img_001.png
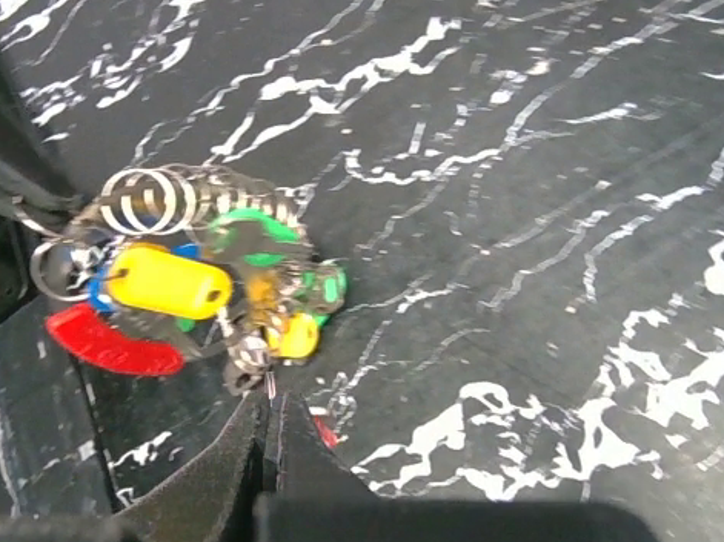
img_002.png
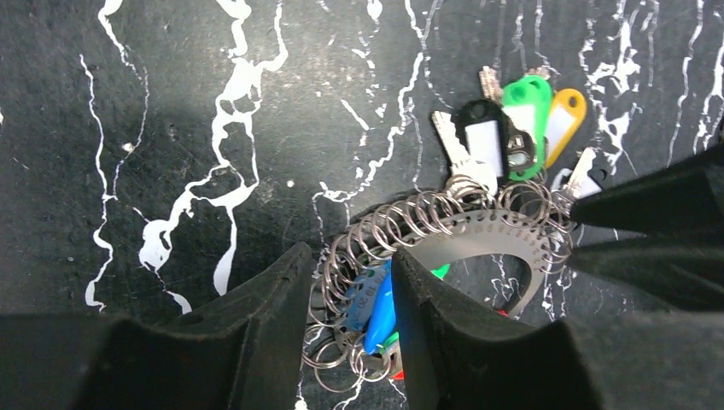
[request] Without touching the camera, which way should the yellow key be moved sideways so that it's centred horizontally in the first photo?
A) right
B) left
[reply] A)
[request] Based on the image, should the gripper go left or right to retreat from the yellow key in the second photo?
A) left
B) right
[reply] A)
